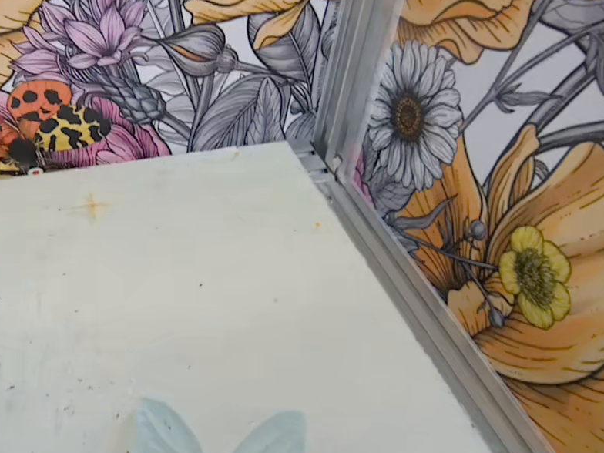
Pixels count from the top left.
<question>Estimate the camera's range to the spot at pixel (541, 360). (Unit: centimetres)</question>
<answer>39.7 centimetres.</answer>
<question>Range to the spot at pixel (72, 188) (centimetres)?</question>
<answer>41.1 centimetres.</answer>
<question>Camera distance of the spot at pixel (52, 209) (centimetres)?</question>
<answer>39.1 centimetres.</answer>
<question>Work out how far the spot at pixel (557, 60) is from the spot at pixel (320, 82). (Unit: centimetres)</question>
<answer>22.8 centimetres.</answer>
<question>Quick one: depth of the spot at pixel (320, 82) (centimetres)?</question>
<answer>52.5 centimetres.</answer>
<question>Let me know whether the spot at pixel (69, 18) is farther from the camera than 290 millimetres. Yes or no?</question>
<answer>Yes.</answer>
